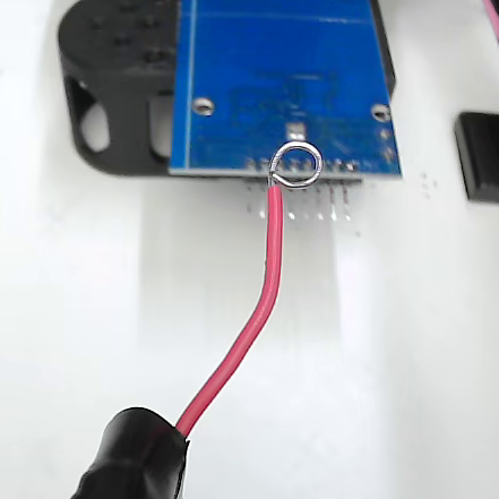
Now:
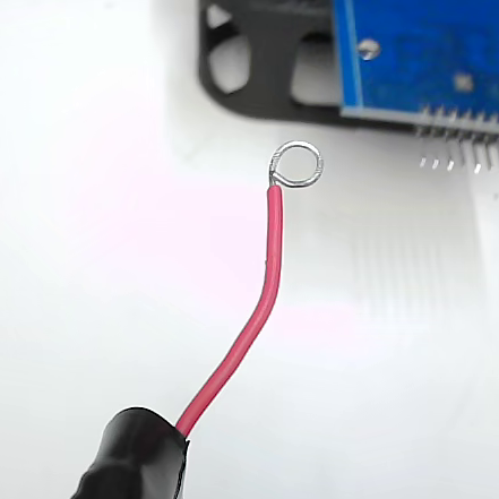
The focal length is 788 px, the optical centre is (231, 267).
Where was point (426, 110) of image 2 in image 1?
[251, 162]
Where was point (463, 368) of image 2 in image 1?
[318, 405]
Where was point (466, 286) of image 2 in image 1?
[323, 326]
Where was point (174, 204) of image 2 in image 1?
[46, 262]
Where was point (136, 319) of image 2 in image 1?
[11, 370]
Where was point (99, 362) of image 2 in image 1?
out of view
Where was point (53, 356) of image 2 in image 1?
out of view
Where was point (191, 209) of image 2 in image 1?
[61, 266]
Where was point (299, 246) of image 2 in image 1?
[158, 296]
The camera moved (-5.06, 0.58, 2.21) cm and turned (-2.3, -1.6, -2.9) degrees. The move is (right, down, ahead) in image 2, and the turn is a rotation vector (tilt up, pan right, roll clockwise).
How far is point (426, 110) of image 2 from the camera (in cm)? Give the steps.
Match in image 1: (251, 162)
Lens distortion: too large to triangulate
Depth by eye ≈ 26.5 cm
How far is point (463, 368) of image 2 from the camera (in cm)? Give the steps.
Match in image 1: (318, 405)
Lens distortion: too large to triangulate
Depth by eye ≈ 30.0 cm
